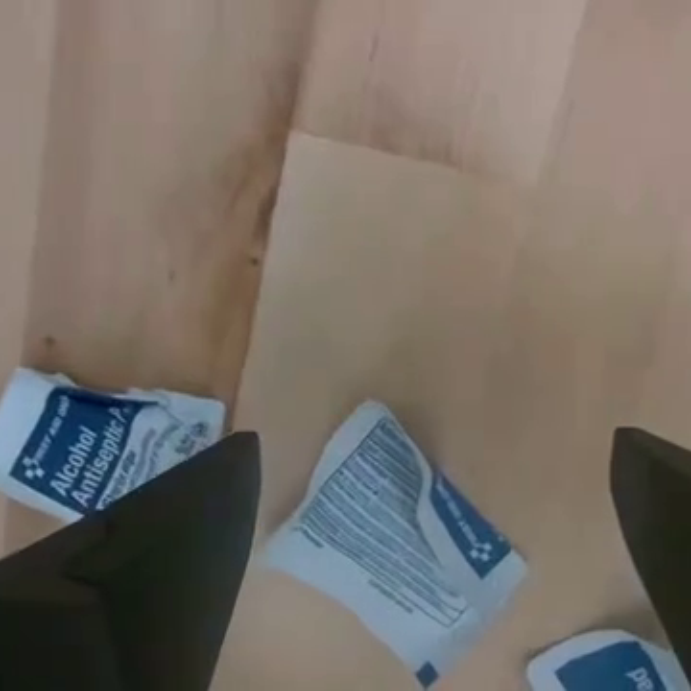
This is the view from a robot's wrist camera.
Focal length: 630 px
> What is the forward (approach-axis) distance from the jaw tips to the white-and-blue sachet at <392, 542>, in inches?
0.5 inches.
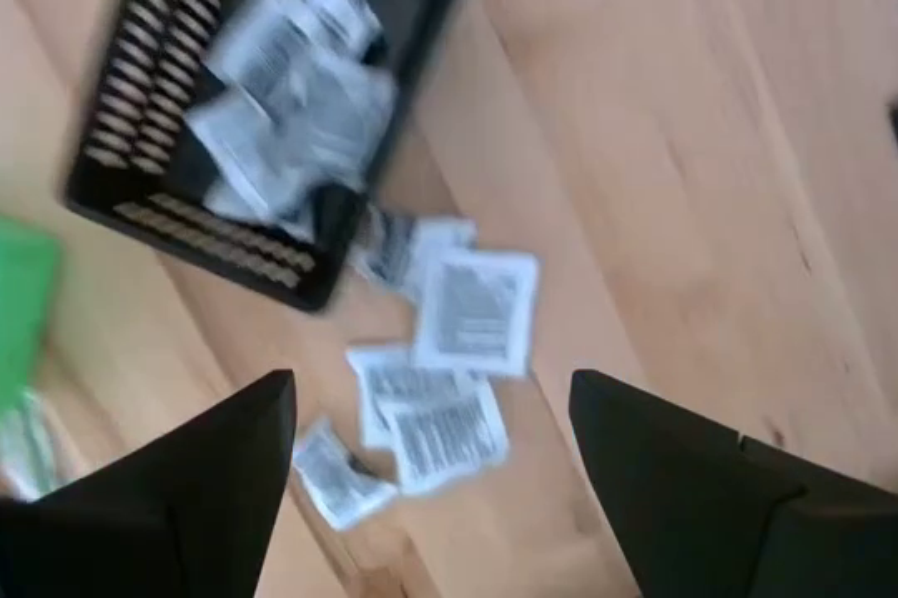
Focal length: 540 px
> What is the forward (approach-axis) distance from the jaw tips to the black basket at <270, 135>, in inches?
5.3 inches.
